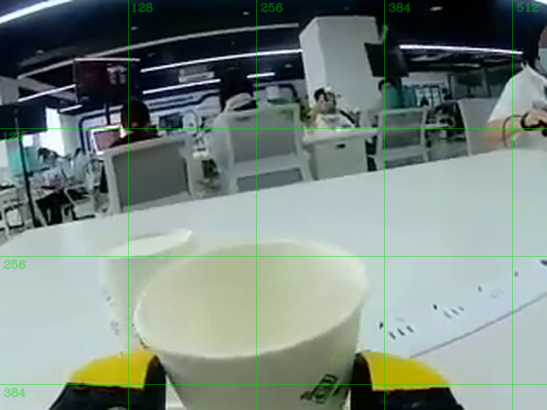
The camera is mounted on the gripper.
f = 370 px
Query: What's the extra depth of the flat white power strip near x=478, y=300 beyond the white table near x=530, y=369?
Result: 3.2 inches
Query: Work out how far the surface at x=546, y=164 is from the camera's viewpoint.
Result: 24.0 inches
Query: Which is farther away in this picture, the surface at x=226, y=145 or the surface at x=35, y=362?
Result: the surface at x=226, y=145
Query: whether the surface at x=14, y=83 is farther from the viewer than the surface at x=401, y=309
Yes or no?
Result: yes
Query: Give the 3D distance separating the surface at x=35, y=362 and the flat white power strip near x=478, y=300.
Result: 12.6 inches
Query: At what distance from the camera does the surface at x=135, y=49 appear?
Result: 197.1 inches
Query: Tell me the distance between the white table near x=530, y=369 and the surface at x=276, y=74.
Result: 227.5 inches
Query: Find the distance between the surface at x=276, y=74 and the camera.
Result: 216.8 inches
